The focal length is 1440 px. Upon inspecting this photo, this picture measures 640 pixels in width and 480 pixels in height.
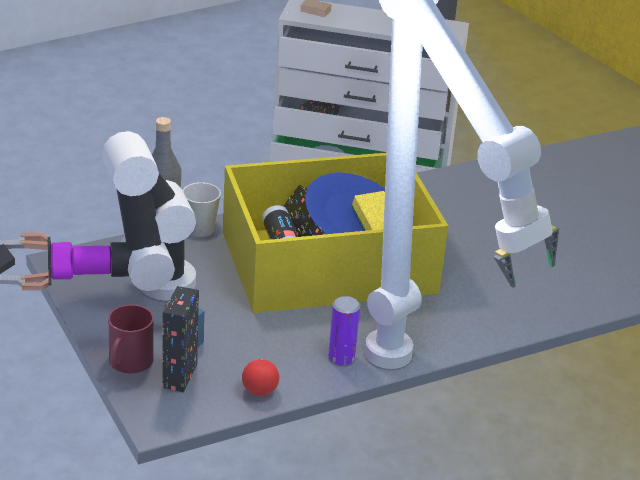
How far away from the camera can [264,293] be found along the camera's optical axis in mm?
2902

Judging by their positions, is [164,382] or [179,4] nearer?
[164,382]

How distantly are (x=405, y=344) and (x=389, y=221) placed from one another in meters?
0.291

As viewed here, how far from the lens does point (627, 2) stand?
18.587 ft

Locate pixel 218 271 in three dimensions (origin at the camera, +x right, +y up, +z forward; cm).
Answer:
(-21.4, -6.6, 303.7)

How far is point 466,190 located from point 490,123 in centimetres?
102.9

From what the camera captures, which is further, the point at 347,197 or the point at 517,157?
the point at 347,197

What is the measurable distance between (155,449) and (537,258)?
102.0 centimetres

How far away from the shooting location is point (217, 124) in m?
5.248

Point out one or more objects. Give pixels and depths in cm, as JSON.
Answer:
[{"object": "box", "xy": [180, 338], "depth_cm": 263.5}, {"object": "cup", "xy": [203, 206], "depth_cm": 308.2}]

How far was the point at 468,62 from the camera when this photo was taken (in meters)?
2.384

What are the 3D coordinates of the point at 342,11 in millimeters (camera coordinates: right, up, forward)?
(73, 741, 4679)

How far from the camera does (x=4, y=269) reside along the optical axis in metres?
2.816

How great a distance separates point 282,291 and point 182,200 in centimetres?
27.4

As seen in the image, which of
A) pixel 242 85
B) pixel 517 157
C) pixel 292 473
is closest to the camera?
pixel 517 157

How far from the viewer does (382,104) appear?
4618 millimetres

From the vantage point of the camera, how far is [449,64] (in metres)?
2.381

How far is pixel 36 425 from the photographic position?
12.609 feet
